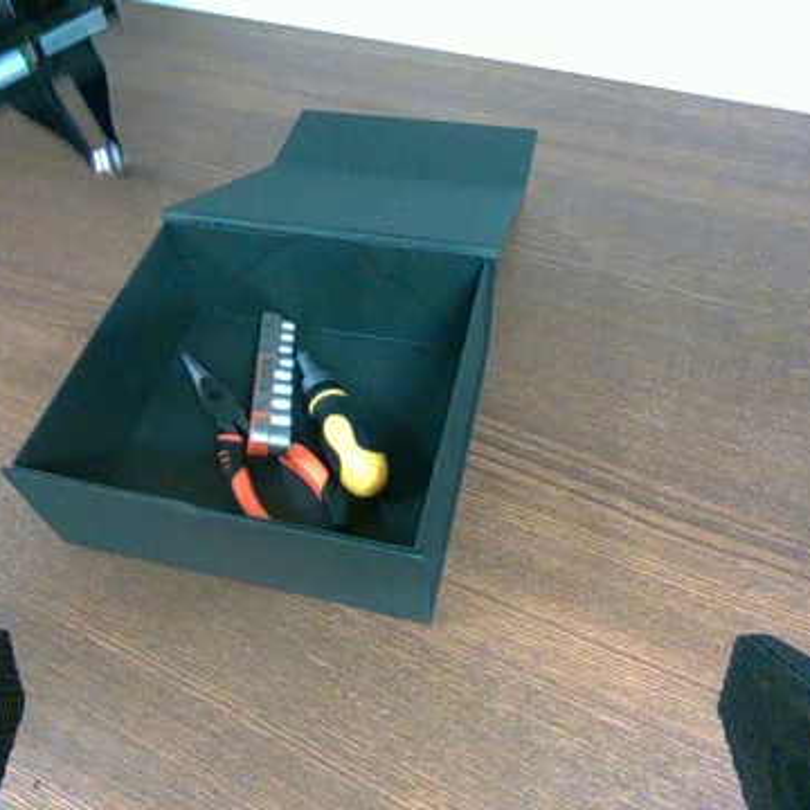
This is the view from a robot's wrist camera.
Operator: How much do the fingers need to go left or right to get in line with the dark green box at (347, 239)? In cm, please. Answer in a sentence.
Robot: The lateral move that lines the hand up with the dark green box at (347, 239) is 1.5 cm to the left.
Operator: How far do the arm's fingertips sit from the screwdriver at (358, 464)? In cm, please. Answer in a sentence.
Robot: Measured from the fingertips, the screwdriver at (358, 464) is 29.0 cm away.
Operator: How far should the end effector advance along its axis to be level with the dark green box at (347, 239)? In cm, please. Answer in a sentence.
Robot: The remaining forward travel before the fingers are even with the dark green box at (347, 239) is 34.2 cm.
